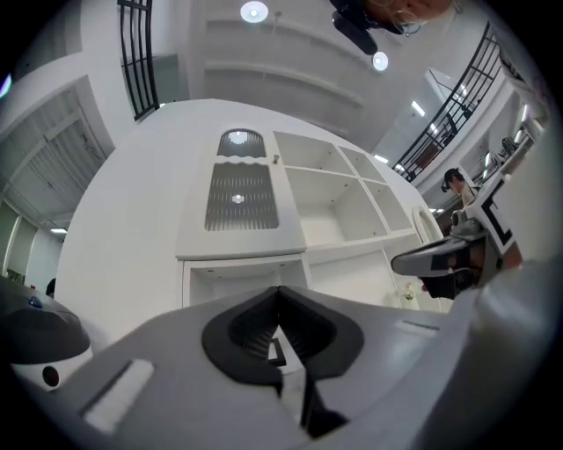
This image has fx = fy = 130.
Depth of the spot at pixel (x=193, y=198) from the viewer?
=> about 0.305 m
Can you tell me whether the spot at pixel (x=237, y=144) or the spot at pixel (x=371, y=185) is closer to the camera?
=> the spot at pixel (x=237, y=144)
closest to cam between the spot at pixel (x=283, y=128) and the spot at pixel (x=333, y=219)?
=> the spot at pixel (x=333, y=219)
